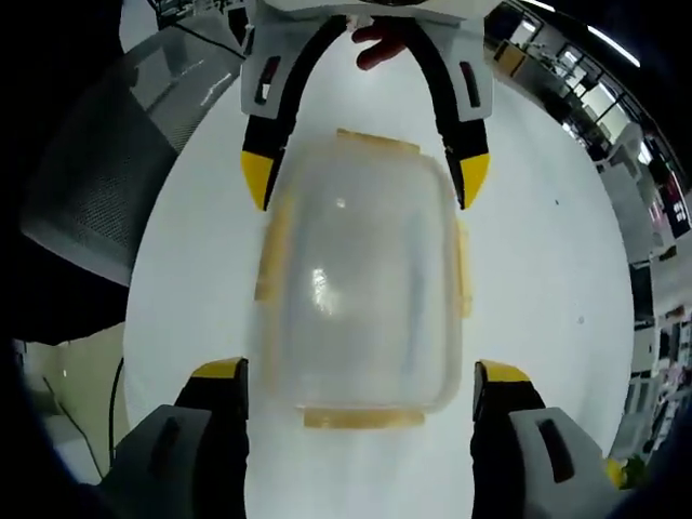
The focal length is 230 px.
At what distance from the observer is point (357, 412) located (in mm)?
156

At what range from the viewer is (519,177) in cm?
27.3

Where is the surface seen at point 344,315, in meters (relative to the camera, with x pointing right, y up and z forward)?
(-0.008, -0.041, 0.179)

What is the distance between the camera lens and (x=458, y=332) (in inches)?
7.44

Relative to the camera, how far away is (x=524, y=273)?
22.1 cm

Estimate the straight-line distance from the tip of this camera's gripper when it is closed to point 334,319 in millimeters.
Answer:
58

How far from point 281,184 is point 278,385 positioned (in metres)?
0.180

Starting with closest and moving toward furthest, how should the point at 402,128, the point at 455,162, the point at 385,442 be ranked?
the point at 455,162
the point at 385,442
the point at 402,128

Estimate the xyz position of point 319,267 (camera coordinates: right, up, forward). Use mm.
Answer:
(-29, -4, 187)

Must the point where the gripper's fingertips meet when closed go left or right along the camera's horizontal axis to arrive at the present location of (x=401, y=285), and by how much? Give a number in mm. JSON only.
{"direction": "right", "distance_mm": 29}

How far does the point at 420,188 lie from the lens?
0.227 meters

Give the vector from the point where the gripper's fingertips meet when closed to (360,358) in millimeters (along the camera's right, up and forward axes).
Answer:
(-6, -20, 43)

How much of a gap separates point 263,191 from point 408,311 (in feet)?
0.475

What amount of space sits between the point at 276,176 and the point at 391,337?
148mm

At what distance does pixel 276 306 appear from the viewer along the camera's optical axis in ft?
0.569

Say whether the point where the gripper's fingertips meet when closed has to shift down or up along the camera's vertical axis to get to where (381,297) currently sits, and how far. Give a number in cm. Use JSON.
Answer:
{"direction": "up", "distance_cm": 2.7}

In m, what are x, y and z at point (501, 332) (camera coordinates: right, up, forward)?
(0.152, -0.072, 0.195)

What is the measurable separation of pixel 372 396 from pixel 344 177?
20.1 centimetres

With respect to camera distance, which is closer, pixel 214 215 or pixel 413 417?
pixel 413 417

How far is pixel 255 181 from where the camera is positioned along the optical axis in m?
0.121

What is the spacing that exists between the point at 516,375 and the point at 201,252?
24.0cm

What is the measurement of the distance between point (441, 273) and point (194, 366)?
23.9cm

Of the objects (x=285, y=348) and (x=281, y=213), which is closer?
(x=285, y=348)

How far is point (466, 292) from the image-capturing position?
0.201m

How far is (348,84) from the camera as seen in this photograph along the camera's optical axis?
0.274 meters

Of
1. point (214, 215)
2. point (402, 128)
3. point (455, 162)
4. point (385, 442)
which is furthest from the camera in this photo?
point (402, 128)

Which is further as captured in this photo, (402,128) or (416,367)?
(402,128)
